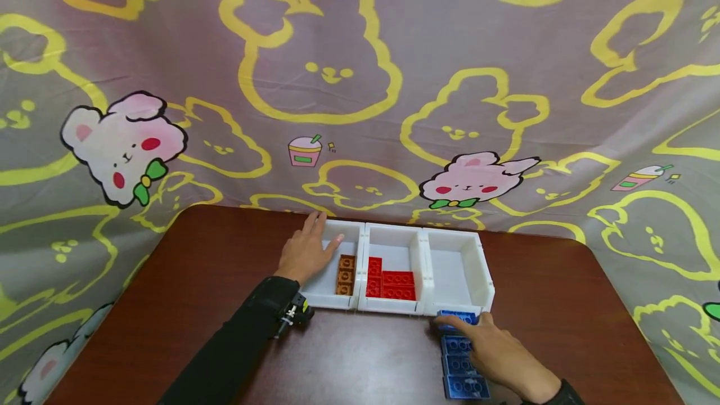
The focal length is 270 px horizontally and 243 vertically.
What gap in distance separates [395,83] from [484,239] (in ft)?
1.744

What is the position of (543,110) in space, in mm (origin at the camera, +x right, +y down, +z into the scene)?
(243, -140, 367)

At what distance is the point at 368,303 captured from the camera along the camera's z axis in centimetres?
48.2

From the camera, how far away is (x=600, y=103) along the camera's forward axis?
362 mm

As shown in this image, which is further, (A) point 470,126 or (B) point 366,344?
(B) point 366,344

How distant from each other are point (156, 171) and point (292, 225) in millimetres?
328

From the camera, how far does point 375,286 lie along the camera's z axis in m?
0.528

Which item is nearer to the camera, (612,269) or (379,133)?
(379,133)

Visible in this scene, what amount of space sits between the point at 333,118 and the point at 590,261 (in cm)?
70.6

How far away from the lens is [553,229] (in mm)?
662

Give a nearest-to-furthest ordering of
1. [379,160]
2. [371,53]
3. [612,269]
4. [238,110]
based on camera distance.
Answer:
[371,53], [238,110], [379,160], [612,269]

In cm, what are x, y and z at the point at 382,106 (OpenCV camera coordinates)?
(2.4, -14.7, 36.9)

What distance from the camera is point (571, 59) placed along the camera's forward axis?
311 mm

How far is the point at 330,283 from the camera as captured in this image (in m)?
0.534

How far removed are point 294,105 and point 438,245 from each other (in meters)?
0.411

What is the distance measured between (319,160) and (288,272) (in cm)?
21.4

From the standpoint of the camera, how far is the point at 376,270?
0.549 metres

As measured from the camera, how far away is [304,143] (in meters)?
0.441

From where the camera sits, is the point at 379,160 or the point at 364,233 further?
the point at 364,233

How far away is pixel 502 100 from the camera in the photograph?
35.7 cm

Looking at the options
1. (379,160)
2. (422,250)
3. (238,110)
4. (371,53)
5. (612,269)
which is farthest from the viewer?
(612,269)

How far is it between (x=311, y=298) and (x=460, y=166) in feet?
1.232

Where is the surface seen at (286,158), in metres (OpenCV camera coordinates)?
(-0.137, -0.085, 0.470)
